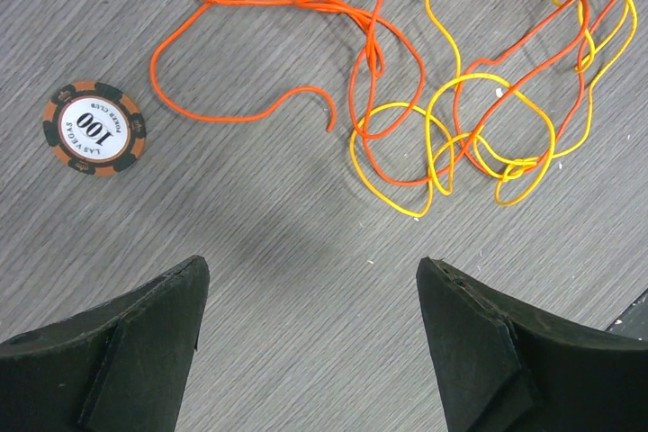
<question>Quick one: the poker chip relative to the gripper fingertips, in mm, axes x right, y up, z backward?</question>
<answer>(-97, 58, -17)</answer>
